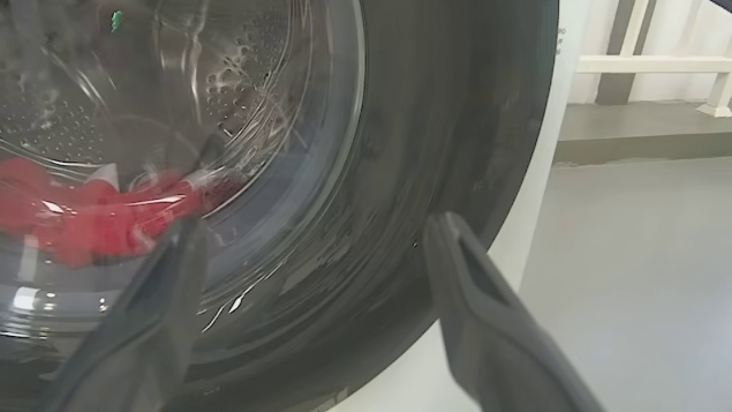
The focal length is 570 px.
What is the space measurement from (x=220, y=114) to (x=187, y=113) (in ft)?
0.082

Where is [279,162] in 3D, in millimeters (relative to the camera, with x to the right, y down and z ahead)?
(-57, -29, 371)

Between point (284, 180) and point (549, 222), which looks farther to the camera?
point (549, 222)

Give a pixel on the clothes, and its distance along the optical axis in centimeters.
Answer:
(73, 215), 37.8 centimeters

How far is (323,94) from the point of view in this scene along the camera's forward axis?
1.090 ft

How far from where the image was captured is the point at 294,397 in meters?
0.355

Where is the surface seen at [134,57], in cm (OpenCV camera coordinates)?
(-15.1, -9.7, 35.3)

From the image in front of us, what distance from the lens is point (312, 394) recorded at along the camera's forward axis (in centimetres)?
35.7

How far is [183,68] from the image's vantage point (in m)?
0.359

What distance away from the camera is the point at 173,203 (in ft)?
1.299

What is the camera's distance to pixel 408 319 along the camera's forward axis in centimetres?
35.1

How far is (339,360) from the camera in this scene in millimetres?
352

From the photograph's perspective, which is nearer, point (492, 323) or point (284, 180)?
point (492, 323)

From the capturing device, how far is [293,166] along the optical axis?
0.364 metres

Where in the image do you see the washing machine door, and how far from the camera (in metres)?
[488, 82], 0.298 metres

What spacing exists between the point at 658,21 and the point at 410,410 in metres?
1.587

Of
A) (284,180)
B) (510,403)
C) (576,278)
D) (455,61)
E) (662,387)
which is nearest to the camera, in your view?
(510,403)

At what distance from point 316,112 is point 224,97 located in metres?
0.071

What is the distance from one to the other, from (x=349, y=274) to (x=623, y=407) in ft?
1.918

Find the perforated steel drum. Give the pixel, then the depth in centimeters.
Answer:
(38, 107), 36.3 centimeters
